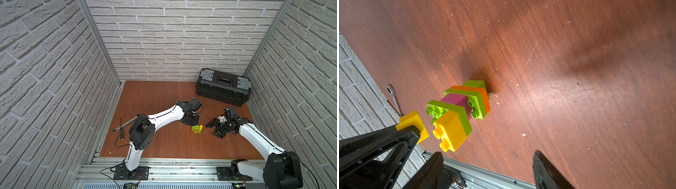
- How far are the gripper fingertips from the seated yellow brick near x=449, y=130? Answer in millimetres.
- 48 mm.
